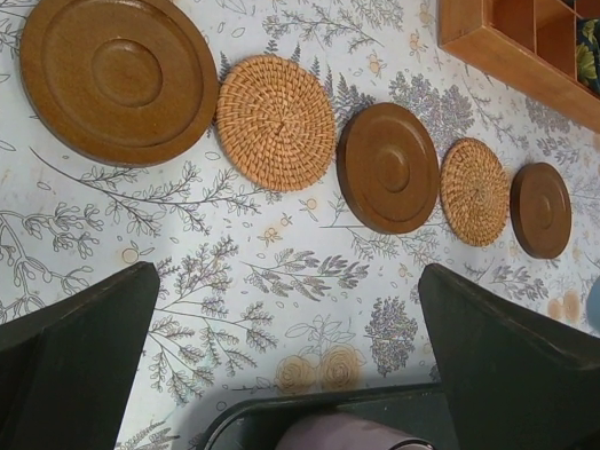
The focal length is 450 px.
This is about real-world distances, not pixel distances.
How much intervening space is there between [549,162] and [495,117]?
0.376ft

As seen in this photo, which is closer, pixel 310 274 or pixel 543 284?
pixel 310 274

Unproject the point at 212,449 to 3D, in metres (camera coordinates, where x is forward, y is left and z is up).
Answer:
(0.274, 0.054, -0.138)

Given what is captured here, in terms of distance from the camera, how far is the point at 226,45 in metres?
0.300

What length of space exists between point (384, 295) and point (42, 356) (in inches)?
12.09

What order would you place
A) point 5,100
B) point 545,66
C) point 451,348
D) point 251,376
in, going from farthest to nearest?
1. point 545,66
2. point 251,376
3. point 5,100
4. point 451,348

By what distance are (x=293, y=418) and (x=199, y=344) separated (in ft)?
0.280

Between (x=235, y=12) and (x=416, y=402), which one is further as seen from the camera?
(x=416, y=402)

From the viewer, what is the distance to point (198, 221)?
11.07 inches

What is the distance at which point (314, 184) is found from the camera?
33.4cm

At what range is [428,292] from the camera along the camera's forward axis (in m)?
0.145

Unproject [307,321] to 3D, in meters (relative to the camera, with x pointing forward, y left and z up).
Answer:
(0.322, -0.005, -0.069)

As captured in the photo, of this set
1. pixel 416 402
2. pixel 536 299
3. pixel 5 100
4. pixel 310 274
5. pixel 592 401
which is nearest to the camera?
pixel 592 401

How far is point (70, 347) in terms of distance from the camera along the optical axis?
0.307 ft

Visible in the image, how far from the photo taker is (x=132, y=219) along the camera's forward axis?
25.8 cm

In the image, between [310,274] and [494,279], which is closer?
[310,274]

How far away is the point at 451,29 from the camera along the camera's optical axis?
16.43 inches

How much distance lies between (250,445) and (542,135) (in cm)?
47.3

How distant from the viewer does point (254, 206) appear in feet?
0.998

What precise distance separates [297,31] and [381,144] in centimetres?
11.1

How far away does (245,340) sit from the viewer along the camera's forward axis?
294 mm

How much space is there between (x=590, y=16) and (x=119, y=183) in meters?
0.606

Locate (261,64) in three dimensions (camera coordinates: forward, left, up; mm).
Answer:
(306, 27, 111)
